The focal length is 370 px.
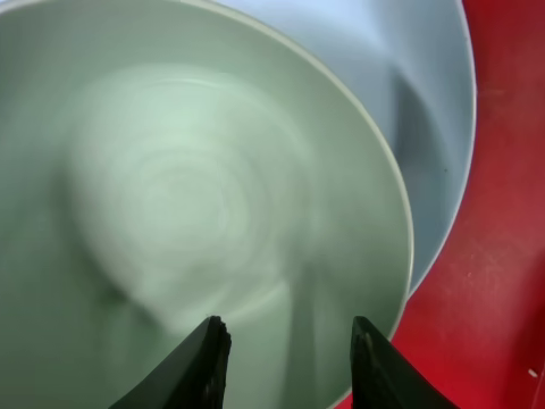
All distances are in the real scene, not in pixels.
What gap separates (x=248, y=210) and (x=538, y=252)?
0.395 feet

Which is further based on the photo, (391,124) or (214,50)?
(391,124)

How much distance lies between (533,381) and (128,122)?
0.21 meters

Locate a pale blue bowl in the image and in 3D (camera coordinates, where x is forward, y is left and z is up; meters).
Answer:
(153, 205), at (0.132, 0.042, 0.000)

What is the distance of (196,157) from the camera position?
12.6 cm

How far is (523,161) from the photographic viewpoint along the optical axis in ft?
0.43

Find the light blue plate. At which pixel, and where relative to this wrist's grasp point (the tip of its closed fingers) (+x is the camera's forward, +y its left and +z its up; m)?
[426,114], offset (0.023, -0.047, 0.064)

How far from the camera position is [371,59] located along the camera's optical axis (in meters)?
0.12

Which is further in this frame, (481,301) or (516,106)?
(481,301)

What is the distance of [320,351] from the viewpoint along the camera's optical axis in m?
0.12

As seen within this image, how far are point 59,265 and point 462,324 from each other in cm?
16.1

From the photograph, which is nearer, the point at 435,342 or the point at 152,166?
the point at 152,166

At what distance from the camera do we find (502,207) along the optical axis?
13.7cm

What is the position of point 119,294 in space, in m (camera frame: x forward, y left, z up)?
(0.139, 0.057, -0.034)

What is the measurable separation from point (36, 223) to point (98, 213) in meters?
0.02

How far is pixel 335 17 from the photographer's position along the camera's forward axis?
0.363ft

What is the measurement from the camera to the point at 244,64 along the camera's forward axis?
100mm

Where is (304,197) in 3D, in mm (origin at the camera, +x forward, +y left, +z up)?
(124, -11, 2)

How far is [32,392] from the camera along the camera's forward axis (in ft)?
0.36
